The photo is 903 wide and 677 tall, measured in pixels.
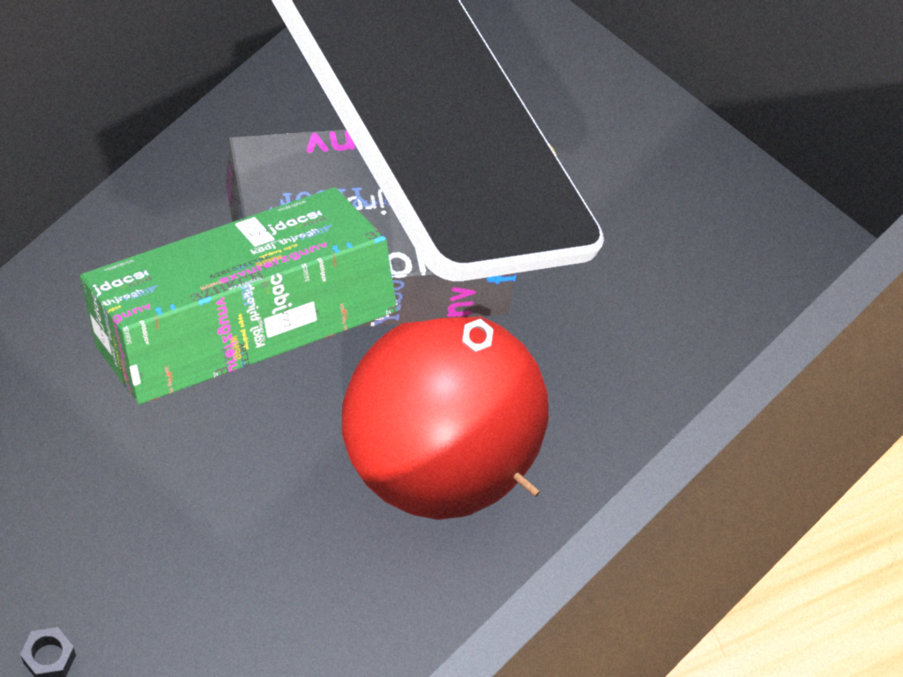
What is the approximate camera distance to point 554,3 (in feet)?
3.696

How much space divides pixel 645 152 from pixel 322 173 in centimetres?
16.2

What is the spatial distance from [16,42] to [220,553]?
193 millimetres

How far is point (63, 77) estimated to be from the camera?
101.4cm

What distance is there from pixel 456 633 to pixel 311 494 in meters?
0.074

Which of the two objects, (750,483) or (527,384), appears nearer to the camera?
(750,483)

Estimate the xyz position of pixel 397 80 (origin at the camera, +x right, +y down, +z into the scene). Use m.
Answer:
(-0.019, -0.089, 0.988)

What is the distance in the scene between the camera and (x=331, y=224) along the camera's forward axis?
3.040ft

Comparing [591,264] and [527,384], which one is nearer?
[527,384]

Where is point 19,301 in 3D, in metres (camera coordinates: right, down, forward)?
(-0.160, -0.014, 1.063)

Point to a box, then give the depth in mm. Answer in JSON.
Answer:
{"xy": [238, 293], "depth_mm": 901}

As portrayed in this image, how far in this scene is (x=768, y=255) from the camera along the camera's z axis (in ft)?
3.520

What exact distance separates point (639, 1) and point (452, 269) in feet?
0.631

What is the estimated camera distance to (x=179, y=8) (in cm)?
104.6

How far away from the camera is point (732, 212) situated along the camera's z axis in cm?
108.2

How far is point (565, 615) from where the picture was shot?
83.5 cm

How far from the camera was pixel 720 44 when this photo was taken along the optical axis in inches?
41.90

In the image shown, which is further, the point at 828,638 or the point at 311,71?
the point at 311,71
